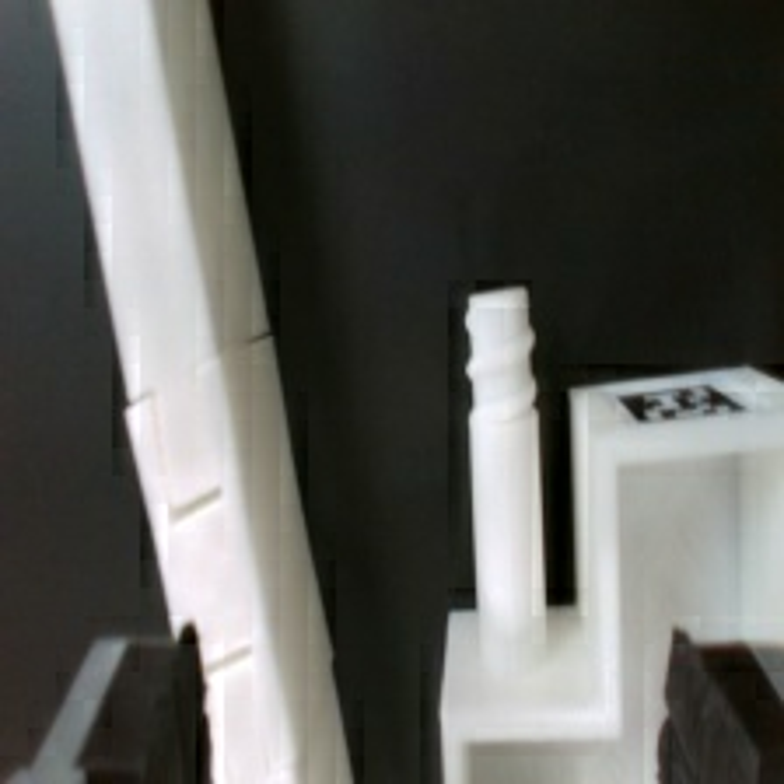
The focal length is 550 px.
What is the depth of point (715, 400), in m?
0.11
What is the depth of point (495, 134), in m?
0.13
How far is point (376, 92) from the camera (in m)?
0.14
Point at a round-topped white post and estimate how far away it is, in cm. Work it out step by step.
Pixel: (505, 421)
Endpoints: (475, 480), (538, 478)
Size in pixels = sqrt((538 - 475)^2 + (480 - 478)^2) = 63 px
Actual size: about 1.3 cm
Depth = focal length * actual size / size in pixels = 550 * 1.3 / 63 = 11.3 cm
